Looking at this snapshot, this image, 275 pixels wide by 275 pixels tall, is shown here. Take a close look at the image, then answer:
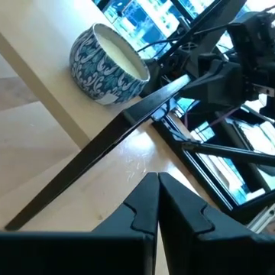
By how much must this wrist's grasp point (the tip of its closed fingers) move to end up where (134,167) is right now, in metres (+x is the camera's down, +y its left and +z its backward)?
(0.034, 0.015, -0.332)

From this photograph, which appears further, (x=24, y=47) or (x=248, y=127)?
(x=248, y=127)

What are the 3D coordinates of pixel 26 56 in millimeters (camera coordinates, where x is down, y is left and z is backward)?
(-52, 72, -158)

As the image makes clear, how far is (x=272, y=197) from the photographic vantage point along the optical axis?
1.794ft

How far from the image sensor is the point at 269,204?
0.55 meters

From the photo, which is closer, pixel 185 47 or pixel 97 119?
pixel 97 119

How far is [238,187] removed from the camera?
72.2 cm

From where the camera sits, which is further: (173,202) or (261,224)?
(261,224)

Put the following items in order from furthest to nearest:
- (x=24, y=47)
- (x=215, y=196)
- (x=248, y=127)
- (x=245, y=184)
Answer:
(x=248, y=127) > (x=245, y=184) > (x=215, y=196) > (x=24, y=47)

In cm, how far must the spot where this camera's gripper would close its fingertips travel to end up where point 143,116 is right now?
5.5

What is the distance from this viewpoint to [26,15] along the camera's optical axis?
187mm

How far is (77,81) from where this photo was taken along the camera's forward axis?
0.579 feet

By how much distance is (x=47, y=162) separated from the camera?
311 millimetres

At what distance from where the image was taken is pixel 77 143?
15.7 centimetres

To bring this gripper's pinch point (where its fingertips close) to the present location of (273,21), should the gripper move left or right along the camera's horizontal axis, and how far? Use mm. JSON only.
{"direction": "right", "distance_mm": 166}

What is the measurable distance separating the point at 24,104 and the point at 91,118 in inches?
8.44

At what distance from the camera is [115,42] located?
0.671 ft

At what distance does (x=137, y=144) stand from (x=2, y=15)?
35.6 centimetres

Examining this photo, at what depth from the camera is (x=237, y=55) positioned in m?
0.35

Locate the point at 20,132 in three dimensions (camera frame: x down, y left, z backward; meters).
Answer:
(-0.006, 0.148, -0.307)

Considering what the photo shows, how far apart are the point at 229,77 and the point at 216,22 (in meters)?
0.24

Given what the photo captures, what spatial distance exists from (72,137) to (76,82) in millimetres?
45

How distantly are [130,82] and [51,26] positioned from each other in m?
0.09

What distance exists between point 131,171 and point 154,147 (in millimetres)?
128

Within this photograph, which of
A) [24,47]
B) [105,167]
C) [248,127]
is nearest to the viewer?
[24,47]

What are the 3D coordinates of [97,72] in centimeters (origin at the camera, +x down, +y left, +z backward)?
(-4.3, 2.6, -16.4)

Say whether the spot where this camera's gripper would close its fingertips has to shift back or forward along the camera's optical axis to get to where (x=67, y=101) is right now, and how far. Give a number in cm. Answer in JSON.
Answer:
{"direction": "forward", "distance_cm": 5.3}
